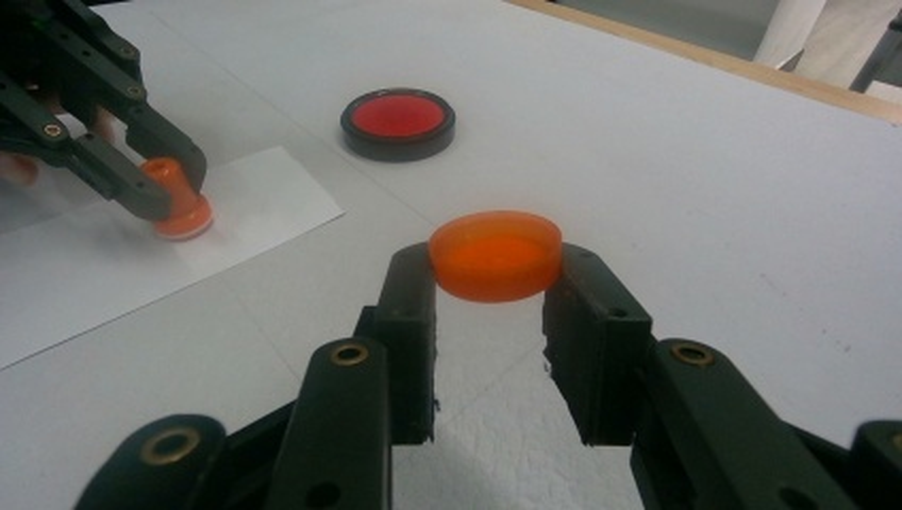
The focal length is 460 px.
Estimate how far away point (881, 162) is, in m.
0.27
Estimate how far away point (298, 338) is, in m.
0.18
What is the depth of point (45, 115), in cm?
18.2
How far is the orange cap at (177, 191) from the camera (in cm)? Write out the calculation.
Physical size ≈ 3.7 cm
Endpoints: (171, 157), (186, 238)
Size in pixels = sqrt((186 - 171)^2 + (238 - 157)^2) = 82 px
Distance from the camera = focal length * physical size / size in pixels = 460 * 3.7 / 82 = 20.8 cm
